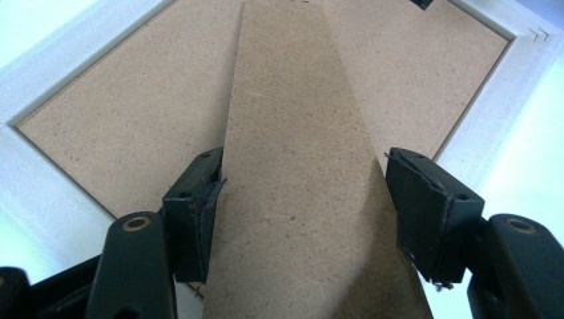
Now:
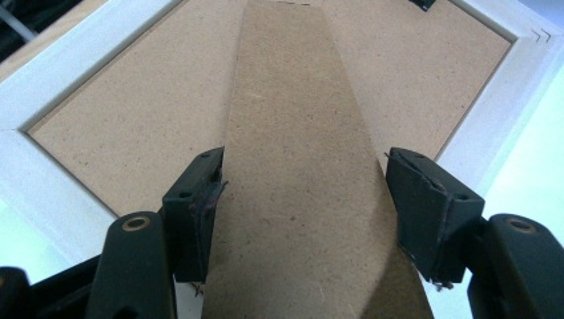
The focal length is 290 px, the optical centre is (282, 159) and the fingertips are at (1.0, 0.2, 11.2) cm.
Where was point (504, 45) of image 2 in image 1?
[502, 44]
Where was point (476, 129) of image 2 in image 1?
[478, 126]
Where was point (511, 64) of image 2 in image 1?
[510, 62]
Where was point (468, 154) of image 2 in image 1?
[470, 151]
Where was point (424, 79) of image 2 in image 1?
[424, 76]
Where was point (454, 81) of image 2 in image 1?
[454, 79]
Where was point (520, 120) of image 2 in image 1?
[520, 117]
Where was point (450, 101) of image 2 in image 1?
[450, 98]
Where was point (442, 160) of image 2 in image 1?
[445, 155]
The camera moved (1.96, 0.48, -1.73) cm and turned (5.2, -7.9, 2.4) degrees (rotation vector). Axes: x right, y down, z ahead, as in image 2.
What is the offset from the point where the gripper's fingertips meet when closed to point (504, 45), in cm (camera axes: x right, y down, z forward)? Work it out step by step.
Match in image 1: (502, 44)
Lens distortion: small
Without the rotation = (502, 44) rotated by (-5.2, 7.9, -2.4) degrees = (558, 51)
Disparity in x = 558 − 504 = 54 px
Pixels from centre = 558 − 282 = 276 px
Depth = (focal length × move right − pixels from centre × move ahead) / disparity = (290 × 1.96 − 276 × (-1.73)) / 54 = (568.4 − (-477.48)) / 54 = 1045.88 / 54 = 19.4 cm
Right of the camera ≈ 15.1 cm
Down from the camera ≈ -7.7 cm
From the fingertips = (right, down, depth) − fingertips = (15.1, -7.7, 19.4) − (1.0, 0.2, 11.2) = (14.1, -7.9, 8.2) cm
Between the fingers? no
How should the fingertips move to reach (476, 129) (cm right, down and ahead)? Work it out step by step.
Match in image 1: (478, 126)
Lens distortion: small
Without the rotation = (478, 126) rotated by (-5.2, 7.9, -2.4) degrees = (539, 140)
Disparity in x = 539 − 476 = 63 px
Pixels from centre = 539 − 282 = 257 px
Depth = (focal length × move right − pixels from centre × move ahead) / disparity = (290 × 1.96 − 257 × (-1.73)) / 63 = (568.4 − (-444.61)) / 63 = 1013.01 / 63 = 16.1 cm
Right of the camera ≈ 11.0 cm
Down from the camera ≈ -1.7 cm
From the fingertips = (right, down, depth) − fingertips = (11.0, -1.7, 16.1) − (1.0, 0.2, 11.2) = (10.0, -1.9, 4.9) cm
Between the fingers? no
